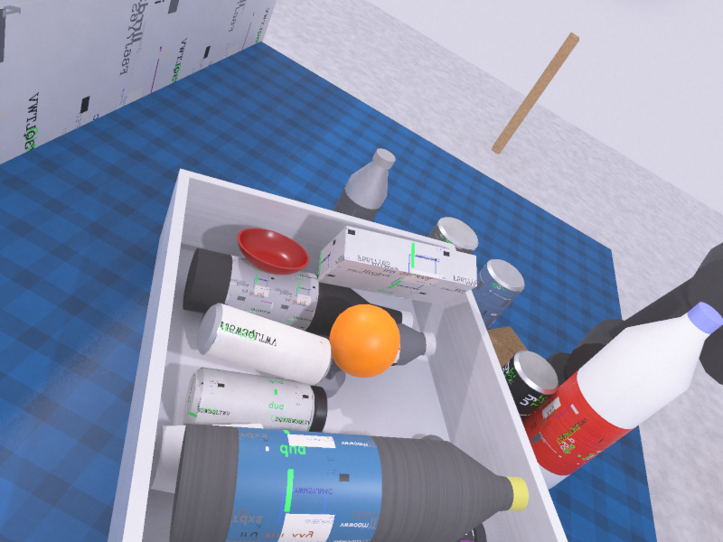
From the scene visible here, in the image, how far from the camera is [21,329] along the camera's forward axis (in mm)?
579

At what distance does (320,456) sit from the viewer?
0.447m

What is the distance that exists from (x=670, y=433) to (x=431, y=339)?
1.986m

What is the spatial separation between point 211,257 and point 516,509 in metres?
0.420

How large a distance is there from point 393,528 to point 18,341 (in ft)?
1.360

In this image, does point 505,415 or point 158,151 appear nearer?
point 505,415

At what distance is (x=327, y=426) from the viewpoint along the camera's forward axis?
65.4 cm

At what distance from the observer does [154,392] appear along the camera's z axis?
0.460 meters

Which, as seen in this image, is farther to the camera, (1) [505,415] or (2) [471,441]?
(2) [471,441]

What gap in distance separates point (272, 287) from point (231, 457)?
278mm

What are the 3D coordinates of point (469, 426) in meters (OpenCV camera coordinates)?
(0.133, 0.192, 0.691)

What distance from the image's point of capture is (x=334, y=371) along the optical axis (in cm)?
69.5

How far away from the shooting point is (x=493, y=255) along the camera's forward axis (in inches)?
44.02

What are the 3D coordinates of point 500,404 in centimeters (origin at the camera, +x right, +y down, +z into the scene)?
(16.0, 15.4, 64.9)

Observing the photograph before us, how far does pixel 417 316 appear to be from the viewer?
0.863 meters

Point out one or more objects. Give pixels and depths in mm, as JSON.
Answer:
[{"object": "box", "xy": [396, 266], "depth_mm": 657}, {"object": "bowl", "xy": [272, 251], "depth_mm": 717}, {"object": "can", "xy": [264, 345], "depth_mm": 556}, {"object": "bottle", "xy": [270, 294], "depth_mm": 672}]

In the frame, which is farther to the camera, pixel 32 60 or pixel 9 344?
pixel 32 60

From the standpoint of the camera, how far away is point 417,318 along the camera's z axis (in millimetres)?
865
